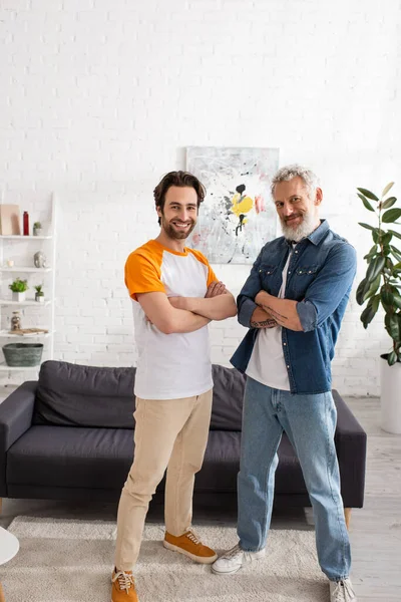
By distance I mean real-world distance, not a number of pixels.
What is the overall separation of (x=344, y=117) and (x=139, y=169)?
6.00 feet

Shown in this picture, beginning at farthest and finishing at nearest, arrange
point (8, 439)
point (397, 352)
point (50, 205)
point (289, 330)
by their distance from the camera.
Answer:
point (50, 205) > point (397, 352) > point (8, 439) > point (289, 330)

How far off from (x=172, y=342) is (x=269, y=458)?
637mm

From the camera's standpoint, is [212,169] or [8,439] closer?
[8,439]

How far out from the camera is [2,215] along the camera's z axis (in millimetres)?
5469

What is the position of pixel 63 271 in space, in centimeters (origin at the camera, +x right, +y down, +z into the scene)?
(-122, -26, 561)

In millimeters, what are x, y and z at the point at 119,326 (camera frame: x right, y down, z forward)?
(-724, 229, 5633)

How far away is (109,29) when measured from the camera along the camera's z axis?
5.37m

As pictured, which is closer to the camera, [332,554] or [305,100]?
[332,554]

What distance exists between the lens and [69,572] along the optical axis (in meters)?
2.60

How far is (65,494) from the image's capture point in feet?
9.77

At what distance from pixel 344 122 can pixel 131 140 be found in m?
1.85

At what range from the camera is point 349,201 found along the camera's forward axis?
217 inches

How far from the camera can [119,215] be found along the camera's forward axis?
5547 millimetres

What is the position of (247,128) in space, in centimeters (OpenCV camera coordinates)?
(40, -149, 546)

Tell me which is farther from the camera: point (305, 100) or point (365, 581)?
point (305, 100)

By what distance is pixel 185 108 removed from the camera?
544 cm

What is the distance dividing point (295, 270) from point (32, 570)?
5.39ft

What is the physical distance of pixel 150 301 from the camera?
227 centimetres

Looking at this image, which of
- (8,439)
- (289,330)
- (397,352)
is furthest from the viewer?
(397,352)

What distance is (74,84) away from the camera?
5441mm

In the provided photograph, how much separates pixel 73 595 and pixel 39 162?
400 cm

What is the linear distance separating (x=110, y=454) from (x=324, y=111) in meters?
3.73
